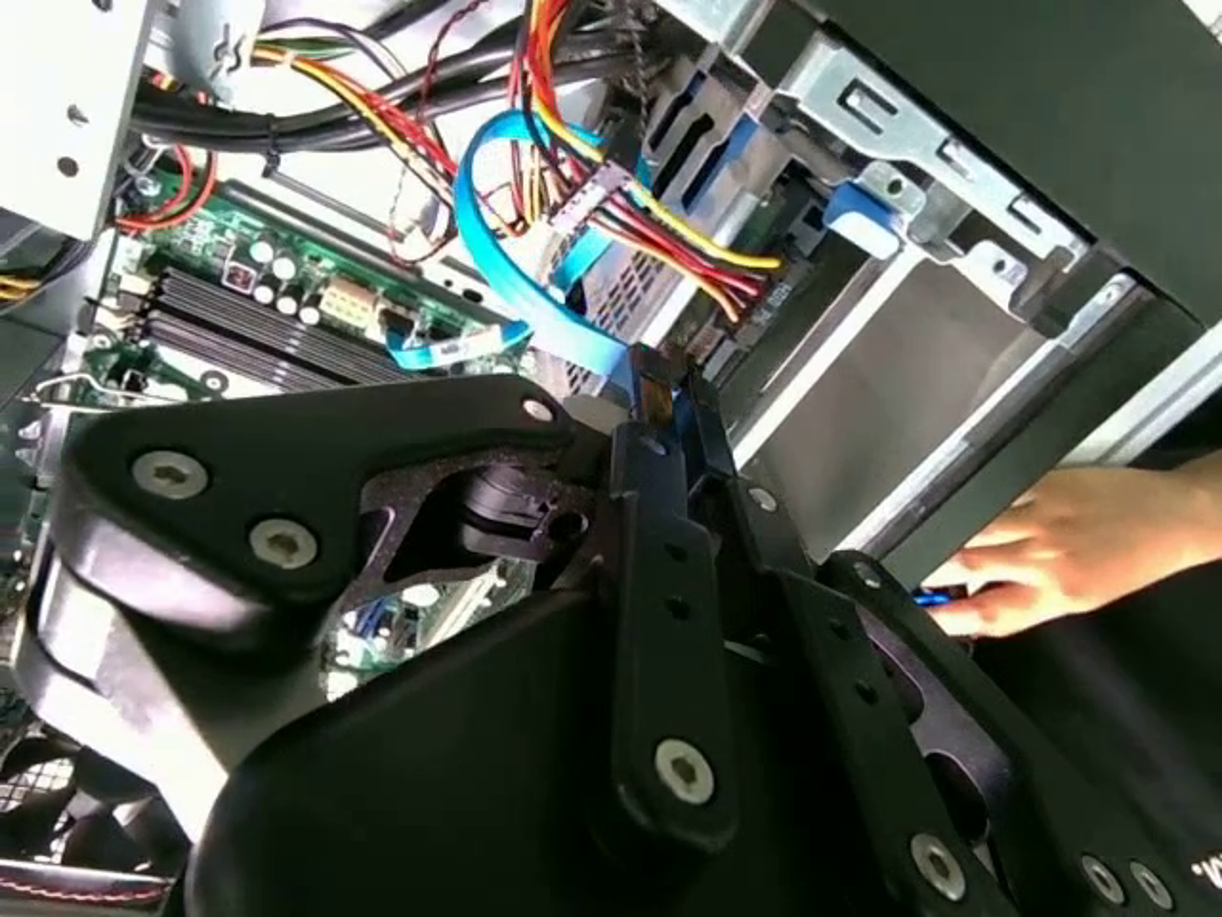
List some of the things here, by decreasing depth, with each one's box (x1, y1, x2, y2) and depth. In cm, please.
green circuit board: [321, 560, 535, 697]; 43.0 cm
green circuit board: [82, 336, 220, 405]; 30.9 cm
black cooling fan: [0, 737, 189, 877]; 30.9 cm
green circuit board: [122, 195, 487, 340]; 28.7 cm
multicolored wire bundle: [115, 75, 218, 233]; 26.6 cm
black cable bundle: [132, 29, 632, 153]; 22.1 cm
multicolored wire bundle: [254, 0, 485, 264]; 21.7 cm
multicolored wire bundle: [510, 0, 779, 321]; 15.5 cm

